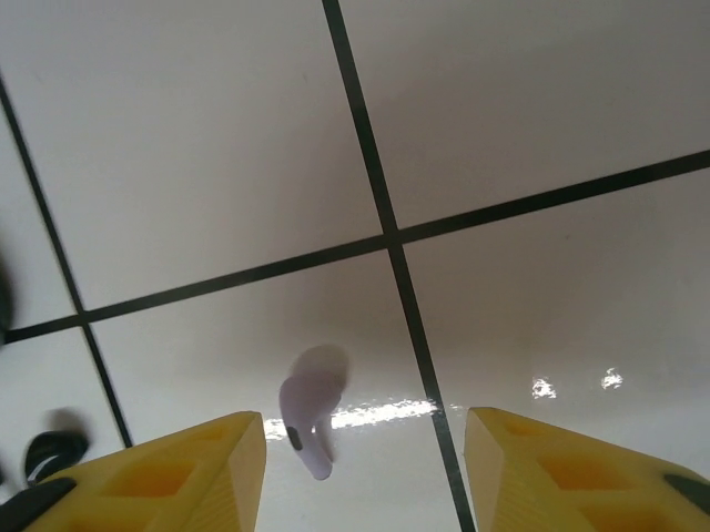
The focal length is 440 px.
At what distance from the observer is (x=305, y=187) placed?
116 millimetres

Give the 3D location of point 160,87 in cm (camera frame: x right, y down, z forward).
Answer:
(-5.3, -5.0, 11.8)

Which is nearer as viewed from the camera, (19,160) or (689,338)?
(689,338)

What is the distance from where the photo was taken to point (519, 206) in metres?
0.107

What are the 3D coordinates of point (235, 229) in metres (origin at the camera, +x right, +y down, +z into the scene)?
(-0.033, -0.011, 0.122)

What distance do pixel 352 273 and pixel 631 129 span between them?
0.075m

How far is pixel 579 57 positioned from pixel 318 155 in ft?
0.214

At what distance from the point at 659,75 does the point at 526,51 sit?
30 millimetres

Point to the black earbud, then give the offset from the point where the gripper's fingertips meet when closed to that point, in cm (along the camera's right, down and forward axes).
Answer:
(50, 449), offset (-9.8, 2.2, 4.3)

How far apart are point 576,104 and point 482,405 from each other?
0.079m

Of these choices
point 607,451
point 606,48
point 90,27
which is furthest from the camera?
point 90,27

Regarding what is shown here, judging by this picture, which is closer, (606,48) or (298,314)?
(606,48)

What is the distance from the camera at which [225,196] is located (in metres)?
0.120

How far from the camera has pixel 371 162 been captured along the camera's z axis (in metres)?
0.112

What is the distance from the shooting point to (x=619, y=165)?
4.01 inches

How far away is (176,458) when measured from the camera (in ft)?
0.233

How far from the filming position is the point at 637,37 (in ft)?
0.317

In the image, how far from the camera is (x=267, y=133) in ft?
0.378
